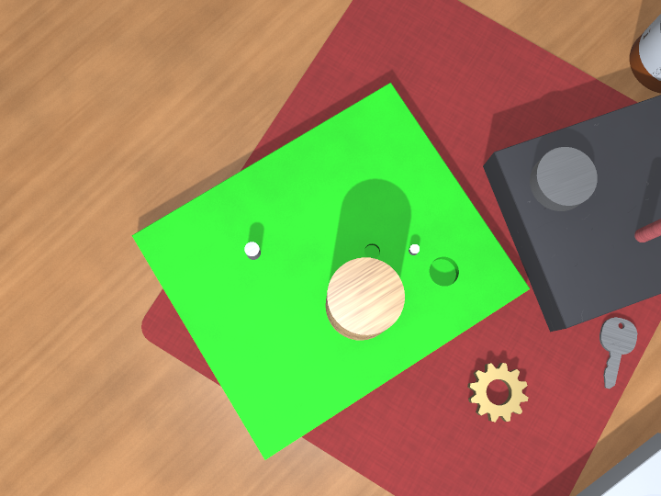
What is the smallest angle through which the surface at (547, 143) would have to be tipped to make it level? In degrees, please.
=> 0
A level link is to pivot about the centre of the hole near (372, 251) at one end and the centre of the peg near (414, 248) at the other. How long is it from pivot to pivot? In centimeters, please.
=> 2.5
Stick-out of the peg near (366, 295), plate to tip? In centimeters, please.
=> 5.1
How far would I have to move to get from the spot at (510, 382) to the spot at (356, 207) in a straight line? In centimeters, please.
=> 14.2
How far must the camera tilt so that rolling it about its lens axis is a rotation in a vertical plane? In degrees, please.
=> 80
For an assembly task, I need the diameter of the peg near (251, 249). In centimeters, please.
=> 0.9
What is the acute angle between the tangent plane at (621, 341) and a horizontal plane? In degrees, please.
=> 0
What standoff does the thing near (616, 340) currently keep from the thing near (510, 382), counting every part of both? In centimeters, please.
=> 5.0
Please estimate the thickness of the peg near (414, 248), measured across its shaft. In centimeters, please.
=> 0.6
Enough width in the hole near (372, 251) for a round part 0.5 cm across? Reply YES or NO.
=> YES.
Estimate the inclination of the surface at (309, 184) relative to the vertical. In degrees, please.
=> 90
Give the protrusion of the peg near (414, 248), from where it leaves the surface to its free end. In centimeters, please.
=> 0.7
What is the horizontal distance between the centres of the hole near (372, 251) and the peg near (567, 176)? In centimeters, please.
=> 11.9
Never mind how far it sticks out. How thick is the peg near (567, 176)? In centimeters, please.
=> 3.6
